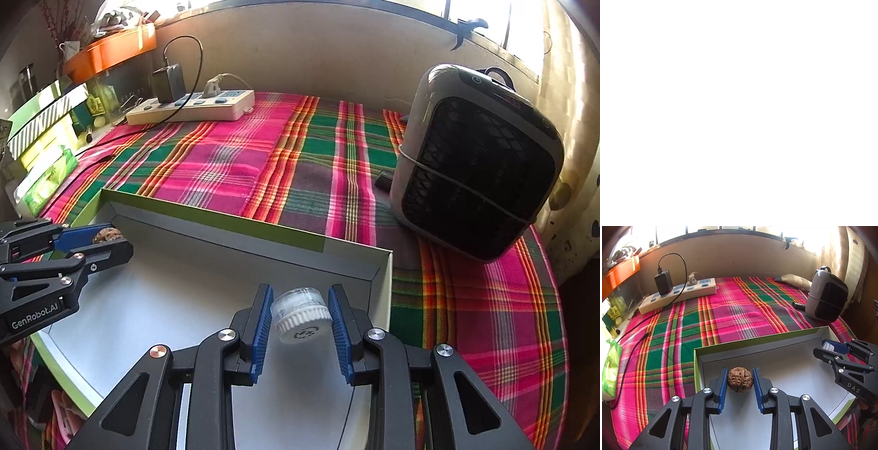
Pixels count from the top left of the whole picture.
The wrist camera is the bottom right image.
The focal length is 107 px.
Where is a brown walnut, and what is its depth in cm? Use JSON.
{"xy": [740, 379], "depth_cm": 10.4}
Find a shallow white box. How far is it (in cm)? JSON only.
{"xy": [774, 338], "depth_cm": 13.9}
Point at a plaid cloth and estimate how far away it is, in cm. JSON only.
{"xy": [723, 315], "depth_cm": 20.4}
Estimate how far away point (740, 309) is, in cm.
21.8
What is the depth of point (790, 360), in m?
0.150
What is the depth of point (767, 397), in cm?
7.3
